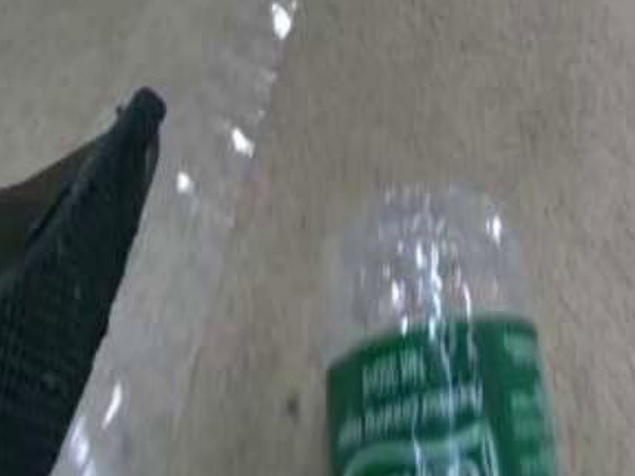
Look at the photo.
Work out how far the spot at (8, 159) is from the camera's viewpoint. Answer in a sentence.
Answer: It's about 18.9cm away.
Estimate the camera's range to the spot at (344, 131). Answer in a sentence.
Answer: The depth is 22.3cm.
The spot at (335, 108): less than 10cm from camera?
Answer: no
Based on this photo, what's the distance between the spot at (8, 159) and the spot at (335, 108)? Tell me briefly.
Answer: Just about 9.0cm.
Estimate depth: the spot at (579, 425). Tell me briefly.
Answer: Roughly 21.8cm.
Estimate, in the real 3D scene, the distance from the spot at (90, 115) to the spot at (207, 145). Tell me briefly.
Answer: About 3.1cm.
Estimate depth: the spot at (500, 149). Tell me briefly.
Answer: 24.1cm, roughly.
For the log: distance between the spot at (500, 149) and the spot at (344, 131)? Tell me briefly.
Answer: Straight line: 5.7cm.
